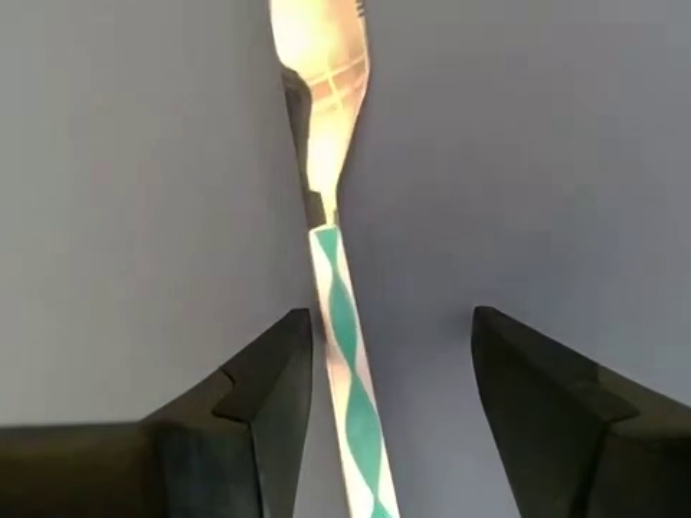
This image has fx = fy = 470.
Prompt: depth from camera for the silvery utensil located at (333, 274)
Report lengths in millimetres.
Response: 109 mm

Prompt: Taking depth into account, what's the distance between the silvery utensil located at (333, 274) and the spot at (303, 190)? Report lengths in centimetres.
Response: 2.0 cm

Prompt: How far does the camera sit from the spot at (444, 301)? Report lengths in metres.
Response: 0.111 m

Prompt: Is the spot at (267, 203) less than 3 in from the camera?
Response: No

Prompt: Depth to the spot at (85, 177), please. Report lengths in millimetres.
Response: 106 mm

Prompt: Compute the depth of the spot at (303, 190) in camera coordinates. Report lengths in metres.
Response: 0.105 m

